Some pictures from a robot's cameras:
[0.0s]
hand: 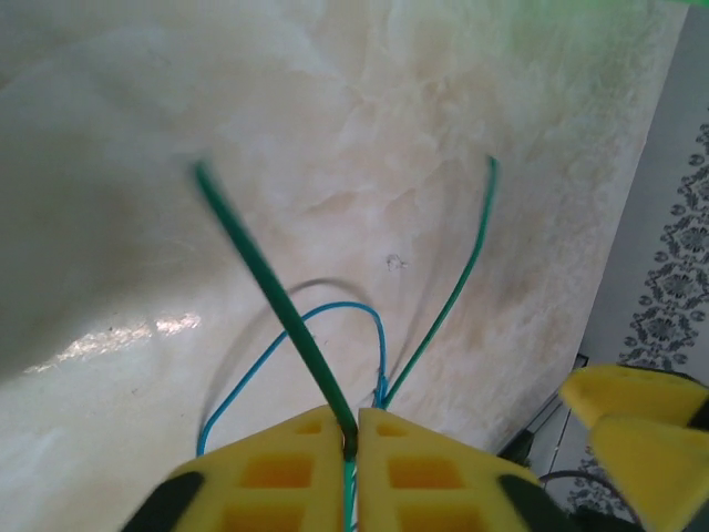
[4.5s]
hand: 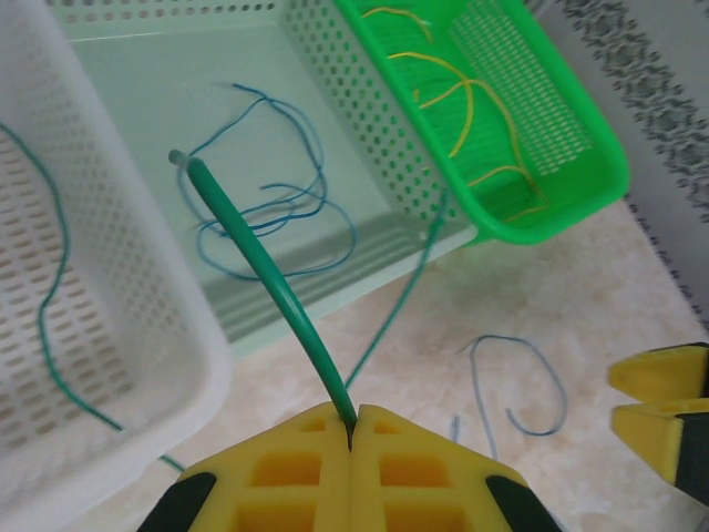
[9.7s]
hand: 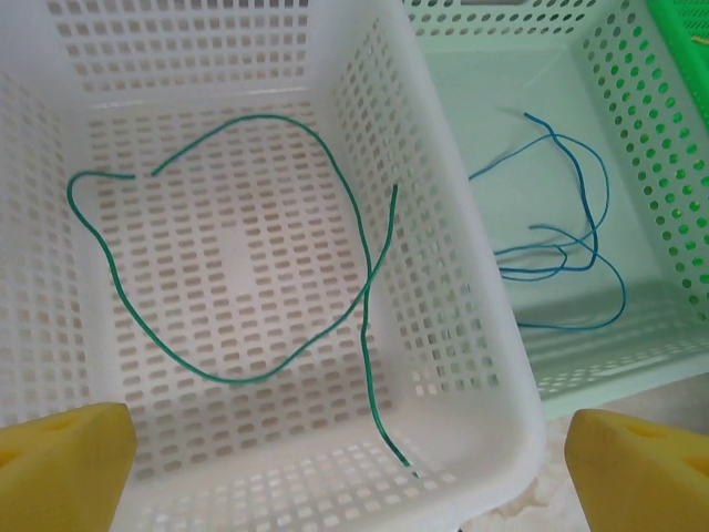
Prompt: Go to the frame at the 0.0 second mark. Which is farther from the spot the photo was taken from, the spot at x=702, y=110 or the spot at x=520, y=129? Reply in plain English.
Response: The farther one is the spot at x=702, y=110.

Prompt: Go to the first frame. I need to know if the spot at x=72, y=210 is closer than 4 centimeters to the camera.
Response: no

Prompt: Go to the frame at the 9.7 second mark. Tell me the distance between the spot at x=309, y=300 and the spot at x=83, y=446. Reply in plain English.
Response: Straight line: 23.8 centimeters.

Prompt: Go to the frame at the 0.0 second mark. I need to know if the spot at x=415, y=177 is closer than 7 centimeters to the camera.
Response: no

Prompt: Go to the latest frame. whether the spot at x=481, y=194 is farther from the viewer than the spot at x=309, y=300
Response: yes

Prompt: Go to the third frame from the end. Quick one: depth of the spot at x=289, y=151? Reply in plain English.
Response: Approximately 12.3 centimeters.

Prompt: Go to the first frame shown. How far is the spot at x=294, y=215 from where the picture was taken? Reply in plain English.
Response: Estimated at 13.2 centimeters.

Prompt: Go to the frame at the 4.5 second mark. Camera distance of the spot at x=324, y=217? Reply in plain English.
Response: About 41.1 centimeters.

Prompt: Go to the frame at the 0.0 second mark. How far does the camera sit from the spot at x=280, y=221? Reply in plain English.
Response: Depth: 12.9 centimeters.

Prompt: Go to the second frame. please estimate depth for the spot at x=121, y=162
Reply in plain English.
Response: Estimated at 24.7 centimeters.

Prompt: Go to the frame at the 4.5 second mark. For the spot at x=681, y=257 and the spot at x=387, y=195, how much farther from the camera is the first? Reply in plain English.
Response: Close to 21.2 centimeters.

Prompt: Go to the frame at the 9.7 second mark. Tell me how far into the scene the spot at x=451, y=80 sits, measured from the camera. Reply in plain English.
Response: It's roughly 40.3 centimeters from the lens.

